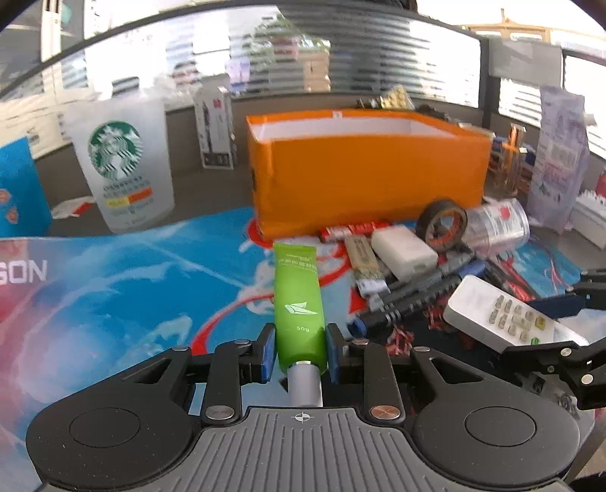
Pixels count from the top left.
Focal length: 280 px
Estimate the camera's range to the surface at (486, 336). 153 mm or so.
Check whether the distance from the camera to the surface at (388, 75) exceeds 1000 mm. No
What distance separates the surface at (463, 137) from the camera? The depth is 259 mm.
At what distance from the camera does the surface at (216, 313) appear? Looks like 208 mm.
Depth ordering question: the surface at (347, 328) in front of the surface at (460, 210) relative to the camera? Yes
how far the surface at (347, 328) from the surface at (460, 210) That's roughly 150 mm.
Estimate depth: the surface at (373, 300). About 201 mm from the camera.
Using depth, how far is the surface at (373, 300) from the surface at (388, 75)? 546 mm or so.
